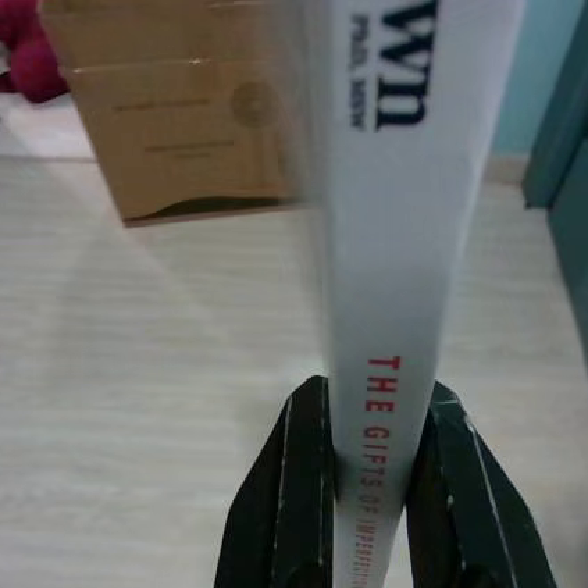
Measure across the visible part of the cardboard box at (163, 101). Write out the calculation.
Physical size ≈ 30.5 cm
Opposite edges: (79, 113), (271, 86)
Apparent size = √((271 - 79)² + (113 - 86)²) = 194 px
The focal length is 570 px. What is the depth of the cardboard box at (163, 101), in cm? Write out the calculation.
Distance = focal length · physical size / apparent size = 570 · 30.5 / 194 = 89.6 cm
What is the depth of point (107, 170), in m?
0.995
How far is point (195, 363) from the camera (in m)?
0.903
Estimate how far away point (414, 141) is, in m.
0.052
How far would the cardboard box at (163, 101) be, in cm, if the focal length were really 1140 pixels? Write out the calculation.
Distance = focal length · physical size / apparent size = 1140 · 30.5 / 194 = 179.2 cm
